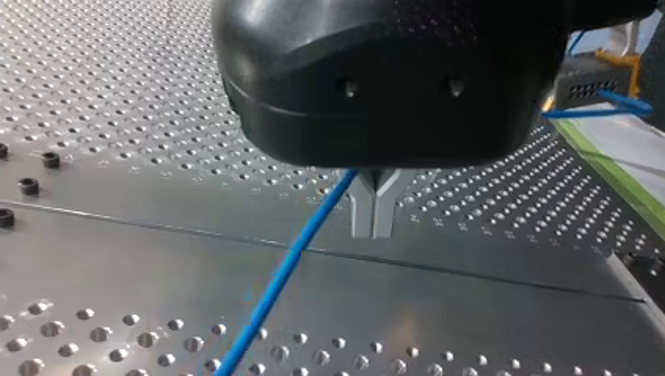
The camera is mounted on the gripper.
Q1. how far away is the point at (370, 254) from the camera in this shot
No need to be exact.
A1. About 31 centimeters

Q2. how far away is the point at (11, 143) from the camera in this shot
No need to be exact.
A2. About 31 centimeters

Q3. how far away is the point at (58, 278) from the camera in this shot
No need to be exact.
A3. About 23 centimeters

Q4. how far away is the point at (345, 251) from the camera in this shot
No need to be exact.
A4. About 30 centimeters

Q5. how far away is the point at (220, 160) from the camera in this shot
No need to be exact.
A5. About 35 centimeters

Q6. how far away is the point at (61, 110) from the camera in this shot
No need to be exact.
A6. About 35 centimeters

